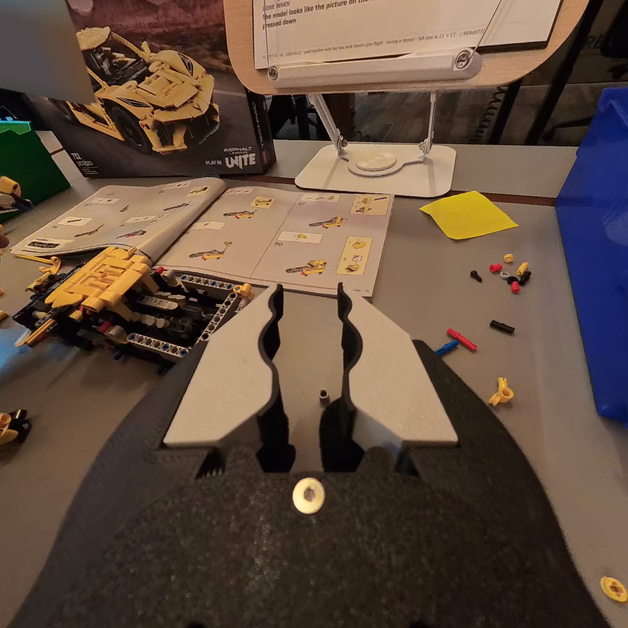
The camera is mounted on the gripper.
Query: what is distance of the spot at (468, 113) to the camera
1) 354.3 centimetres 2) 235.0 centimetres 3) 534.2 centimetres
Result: 2) 235.0 centimetres
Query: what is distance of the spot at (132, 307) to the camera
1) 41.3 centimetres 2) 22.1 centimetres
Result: 2) 22.1 centimetres
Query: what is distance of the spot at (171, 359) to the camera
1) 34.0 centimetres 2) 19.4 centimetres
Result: 2) 19.4 centimetres
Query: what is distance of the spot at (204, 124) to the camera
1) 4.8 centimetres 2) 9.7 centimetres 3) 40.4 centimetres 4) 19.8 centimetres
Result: 3) 40.4 centimetres
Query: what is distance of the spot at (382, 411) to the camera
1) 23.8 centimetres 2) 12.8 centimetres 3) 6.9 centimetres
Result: 3) 6.9 centimetres
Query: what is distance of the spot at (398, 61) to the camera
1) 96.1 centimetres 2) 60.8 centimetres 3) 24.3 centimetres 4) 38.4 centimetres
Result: 3) 24.3 centimetres
